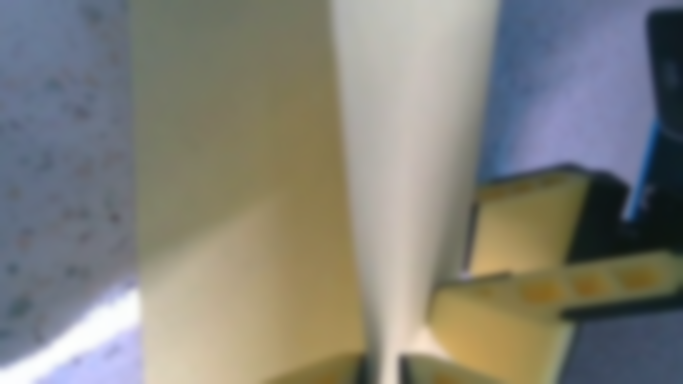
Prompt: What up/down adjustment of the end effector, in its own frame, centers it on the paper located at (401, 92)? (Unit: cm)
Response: It's 4cm up.

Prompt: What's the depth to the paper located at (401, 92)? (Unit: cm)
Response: Looks like 13cm.

